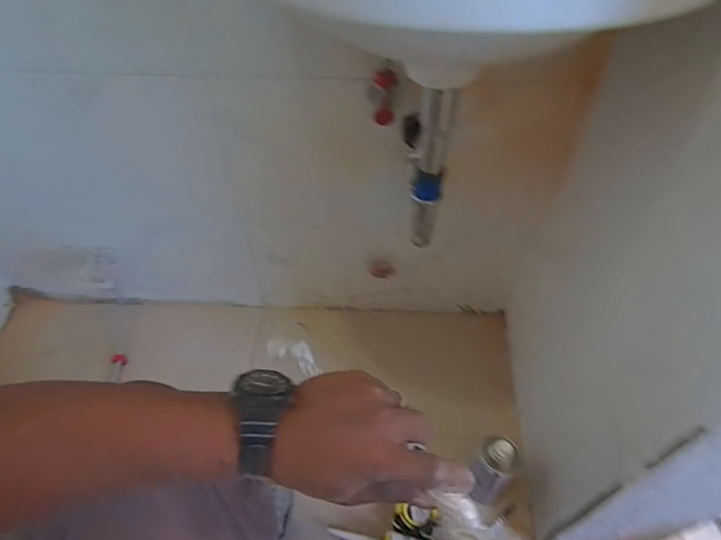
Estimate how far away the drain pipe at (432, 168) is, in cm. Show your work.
Edges: (441, 90), (419, 247)
True span ≈ 20.1 cm
Apparent span = √((441 - 419)² + (247 - 90)²) = 159 px
Focal length ≈ 460 px
Depth = focal length · true span / apparent span = 460 · 20.1 / 159 = 58.2 cm
